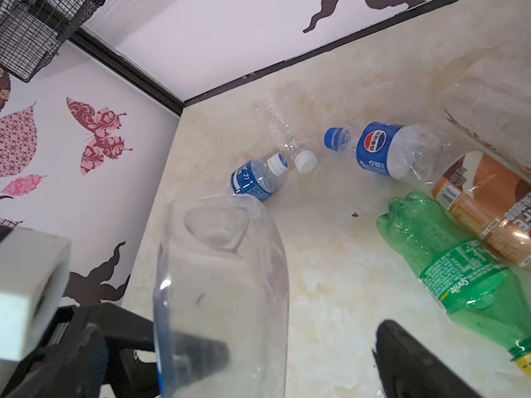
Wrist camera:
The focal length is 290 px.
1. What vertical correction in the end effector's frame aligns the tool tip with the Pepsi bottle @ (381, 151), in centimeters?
For the arm to point straight at the Pepsi bottle @ (381, 151), its up/down shift in the gripper's frame is 3.9 cm down.
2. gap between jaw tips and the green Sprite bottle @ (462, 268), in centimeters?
The separation between the fingertips and the green Sprite bottle @ (462, 268) measures 23.7 cm.
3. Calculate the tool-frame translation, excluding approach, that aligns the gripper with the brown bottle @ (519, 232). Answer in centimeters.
The in-plane displacement from the gripper axis to the brown bottle @ (519, 232) amounts to 22.5 cm to the right and 5.4 cm down.
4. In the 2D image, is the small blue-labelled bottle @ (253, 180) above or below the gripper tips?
The small blue-labelled bottle @ (253, 180) appears above the gripper tips in the 2D image.
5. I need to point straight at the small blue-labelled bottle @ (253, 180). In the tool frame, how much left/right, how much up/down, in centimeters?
Aligning the claw with the small blue-labelled bottle @ (253, 180) in gripper coordinates takes 2.8 cm to the right and 12.3 cm down.
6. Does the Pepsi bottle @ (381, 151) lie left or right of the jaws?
To line up with the Pepsi bottle @ (381, 151), the gripper must shift right.
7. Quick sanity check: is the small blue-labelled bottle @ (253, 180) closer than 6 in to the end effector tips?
No
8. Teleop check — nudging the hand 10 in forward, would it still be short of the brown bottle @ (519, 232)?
No
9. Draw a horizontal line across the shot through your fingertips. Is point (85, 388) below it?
Yes.
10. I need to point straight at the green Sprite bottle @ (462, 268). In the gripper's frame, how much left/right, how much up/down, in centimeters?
The in-plane displacement from the gripper axis to the green Sprite bottle @ (462, 268) amounts to 18.8 cm to the right and 8.6 cm down.
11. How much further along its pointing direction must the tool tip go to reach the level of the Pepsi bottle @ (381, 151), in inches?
Measured along the approach axis, the fingertips are short of the Pepsi bottle @ (381, 151) by 9.5 in.
